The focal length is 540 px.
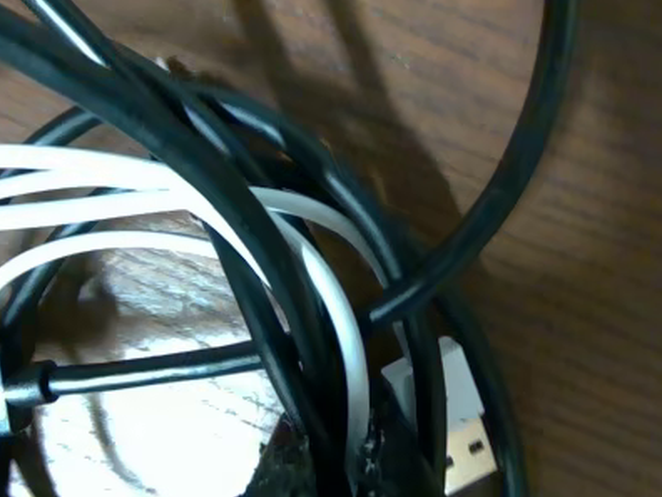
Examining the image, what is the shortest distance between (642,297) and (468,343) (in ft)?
0.107

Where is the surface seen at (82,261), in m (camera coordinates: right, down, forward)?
(-0.048, 0.003, 0.104)

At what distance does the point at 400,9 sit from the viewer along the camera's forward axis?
0.097 metres

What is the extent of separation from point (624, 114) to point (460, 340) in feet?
0.159

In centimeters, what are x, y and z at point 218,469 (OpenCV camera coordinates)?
(-2.2, 4.3, 10.4)

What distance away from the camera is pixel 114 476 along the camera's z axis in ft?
0.347

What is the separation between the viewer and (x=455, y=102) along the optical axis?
3.83 inches

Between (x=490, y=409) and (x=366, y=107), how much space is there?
5.7 cm

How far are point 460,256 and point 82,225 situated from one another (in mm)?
67

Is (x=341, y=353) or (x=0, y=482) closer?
(x=341, y=353)

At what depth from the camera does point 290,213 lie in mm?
87

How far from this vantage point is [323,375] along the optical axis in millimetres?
81

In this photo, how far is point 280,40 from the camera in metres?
0.099

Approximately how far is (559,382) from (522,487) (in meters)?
0.020

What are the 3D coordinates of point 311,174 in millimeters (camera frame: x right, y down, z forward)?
(-3, -12, 89)

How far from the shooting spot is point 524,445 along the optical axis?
0.099 meters

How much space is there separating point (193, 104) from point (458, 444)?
0.073 metres

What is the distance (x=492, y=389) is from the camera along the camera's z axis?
93 mm

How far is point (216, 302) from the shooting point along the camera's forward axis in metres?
0.102

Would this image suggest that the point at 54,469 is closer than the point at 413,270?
No

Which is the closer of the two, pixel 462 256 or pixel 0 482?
pixel 462 256
